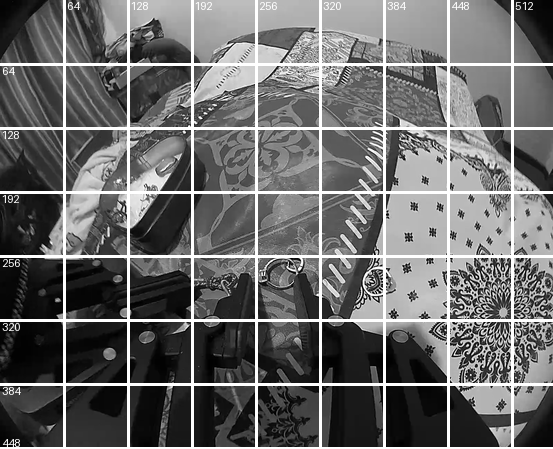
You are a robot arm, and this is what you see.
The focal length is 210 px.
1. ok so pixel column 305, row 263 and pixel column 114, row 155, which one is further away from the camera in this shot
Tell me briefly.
Pixel column 114, row 155, by depth.
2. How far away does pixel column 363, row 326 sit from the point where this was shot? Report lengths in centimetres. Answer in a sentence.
It's roughly 10.4 cm from the lens.
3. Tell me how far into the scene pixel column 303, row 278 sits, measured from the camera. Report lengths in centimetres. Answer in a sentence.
Its depth is about 11.2 cm.
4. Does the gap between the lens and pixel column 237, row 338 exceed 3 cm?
yes
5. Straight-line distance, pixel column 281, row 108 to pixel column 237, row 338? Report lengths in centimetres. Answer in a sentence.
They're about 19.9 cm apart.
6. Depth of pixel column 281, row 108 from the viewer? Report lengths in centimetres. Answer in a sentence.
I'd estimate 18.7 cm.
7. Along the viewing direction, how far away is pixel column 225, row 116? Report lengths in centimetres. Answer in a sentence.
I'd say 20.7 cm.
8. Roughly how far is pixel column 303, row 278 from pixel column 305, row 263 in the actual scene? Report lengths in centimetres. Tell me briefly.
Best guess: 2.0 cm.
